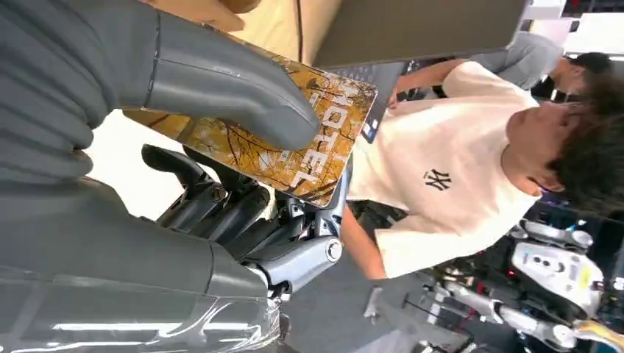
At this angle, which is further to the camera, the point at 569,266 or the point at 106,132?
the point at 569,266

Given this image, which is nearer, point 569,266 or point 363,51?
point 363,51

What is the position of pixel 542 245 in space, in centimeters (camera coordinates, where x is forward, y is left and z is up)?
(172.1, -125.7, -36.8)

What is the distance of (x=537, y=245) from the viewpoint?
5.654 ft

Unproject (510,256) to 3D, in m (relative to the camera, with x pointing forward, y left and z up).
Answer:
(1.743, -1.092, -0.429)

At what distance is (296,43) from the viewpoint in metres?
0.469

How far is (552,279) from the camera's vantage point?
1574 mm

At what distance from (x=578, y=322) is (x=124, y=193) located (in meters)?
2.027

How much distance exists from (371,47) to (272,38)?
13.8 centimetres

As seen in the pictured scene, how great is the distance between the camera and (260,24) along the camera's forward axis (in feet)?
1.305

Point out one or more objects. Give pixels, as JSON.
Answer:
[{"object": "card", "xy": [316, 146]}]

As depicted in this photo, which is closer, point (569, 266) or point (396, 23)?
point (396, 23)

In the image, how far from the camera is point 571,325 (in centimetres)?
153.1

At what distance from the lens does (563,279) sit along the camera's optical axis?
61.17 inches

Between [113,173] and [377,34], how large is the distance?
0.319 m

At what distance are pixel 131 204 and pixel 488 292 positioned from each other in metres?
2.002

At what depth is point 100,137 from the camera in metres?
0.275

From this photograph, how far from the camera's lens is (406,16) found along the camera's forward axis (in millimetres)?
348
